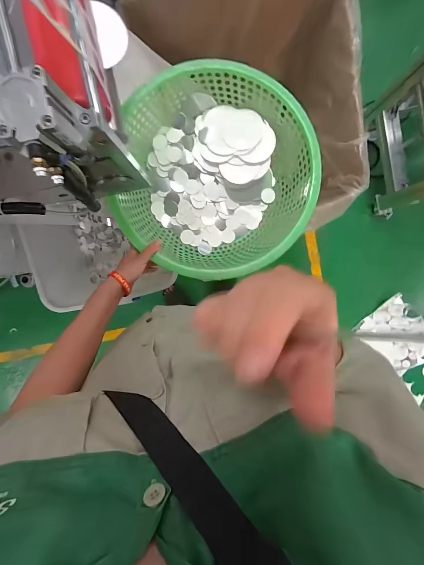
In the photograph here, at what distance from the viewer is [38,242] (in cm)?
102.2

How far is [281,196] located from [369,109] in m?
0.888

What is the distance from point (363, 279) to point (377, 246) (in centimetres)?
19.1

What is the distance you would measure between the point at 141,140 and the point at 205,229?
246 mm

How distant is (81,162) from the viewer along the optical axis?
0.361m

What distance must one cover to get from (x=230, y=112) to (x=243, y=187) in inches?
6.33

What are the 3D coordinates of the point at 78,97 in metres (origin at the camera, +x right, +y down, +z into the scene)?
(-0.168, -0.235, 0.353)

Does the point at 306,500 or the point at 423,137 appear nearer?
the point at 306,500

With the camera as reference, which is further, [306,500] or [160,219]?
[160,219]

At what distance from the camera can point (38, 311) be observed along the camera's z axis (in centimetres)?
155.8

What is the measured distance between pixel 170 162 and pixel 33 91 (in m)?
0.432

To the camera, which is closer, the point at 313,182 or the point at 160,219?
the point at 313,182

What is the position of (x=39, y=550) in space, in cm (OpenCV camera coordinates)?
(-9.3, 14.5, 15.1)

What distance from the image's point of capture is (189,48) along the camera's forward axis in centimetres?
80.0

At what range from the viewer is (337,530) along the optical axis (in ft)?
0.537

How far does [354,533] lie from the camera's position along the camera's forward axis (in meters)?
0.161

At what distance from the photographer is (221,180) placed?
66.1 cm

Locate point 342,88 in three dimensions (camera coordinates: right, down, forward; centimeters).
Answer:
(32.4, -48.3, 69.5)

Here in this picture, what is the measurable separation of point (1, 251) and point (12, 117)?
98.9cm

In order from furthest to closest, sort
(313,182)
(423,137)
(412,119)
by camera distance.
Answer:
(412,119), (423,137), (313,182)

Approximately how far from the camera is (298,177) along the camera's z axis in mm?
622

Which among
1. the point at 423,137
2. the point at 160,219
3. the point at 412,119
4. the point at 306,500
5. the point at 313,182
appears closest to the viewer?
the point at 306,500

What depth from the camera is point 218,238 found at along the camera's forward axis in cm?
69.5
